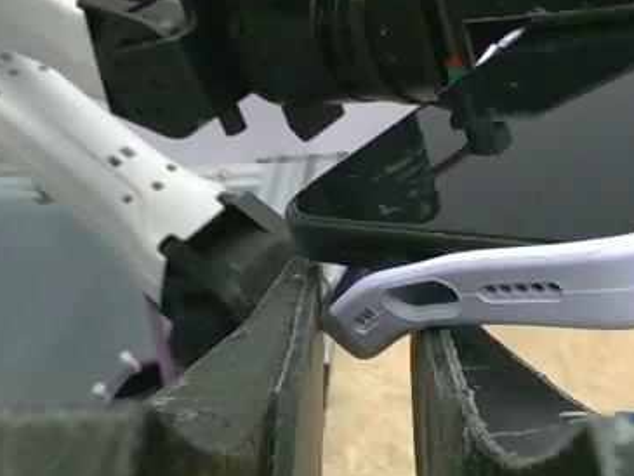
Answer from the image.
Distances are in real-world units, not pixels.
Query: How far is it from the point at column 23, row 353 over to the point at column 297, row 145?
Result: 310 millimetres.
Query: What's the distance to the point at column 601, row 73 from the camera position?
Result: 137 millimetres.
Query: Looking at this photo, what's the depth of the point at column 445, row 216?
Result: 108 millimetres.
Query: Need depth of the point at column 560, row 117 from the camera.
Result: 125 millimetres.
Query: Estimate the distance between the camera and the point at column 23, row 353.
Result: 586 millimetres.
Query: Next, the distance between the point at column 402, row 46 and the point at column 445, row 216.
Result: 137 millimetres.
